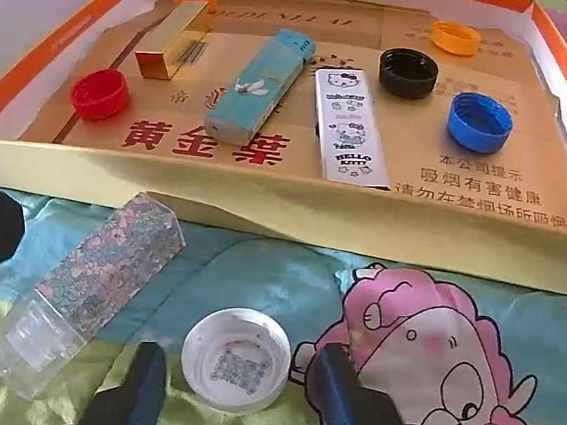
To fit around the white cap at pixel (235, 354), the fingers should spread 3.1 cm.
